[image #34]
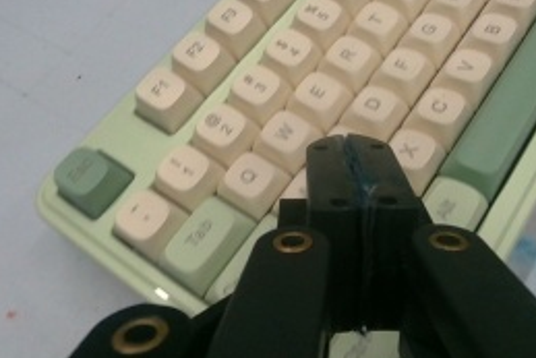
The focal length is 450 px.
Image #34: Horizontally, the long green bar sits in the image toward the right.
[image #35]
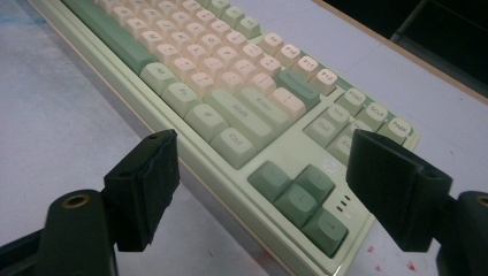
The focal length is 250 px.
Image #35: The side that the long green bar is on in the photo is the left.
